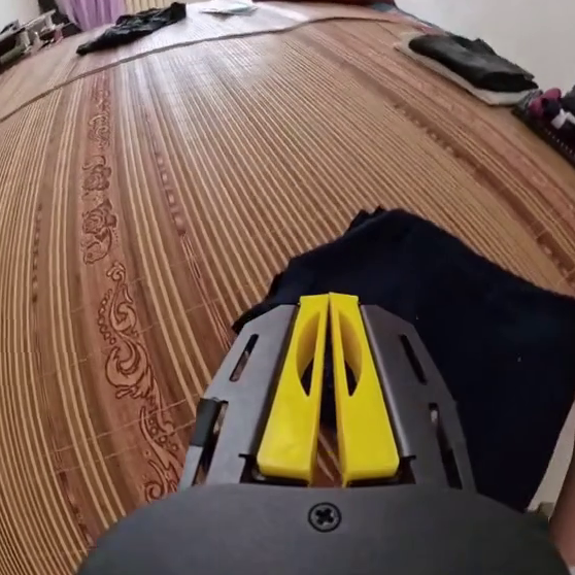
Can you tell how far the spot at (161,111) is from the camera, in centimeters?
53.7 cm
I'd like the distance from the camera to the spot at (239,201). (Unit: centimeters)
41.2 cm
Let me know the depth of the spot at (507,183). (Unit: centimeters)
43.9 cm
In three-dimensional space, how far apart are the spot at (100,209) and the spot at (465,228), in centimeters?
56.8 cm
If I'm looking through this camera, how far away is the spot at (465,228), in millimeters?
388 mm
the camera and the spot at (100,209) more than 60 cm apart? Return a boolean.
False
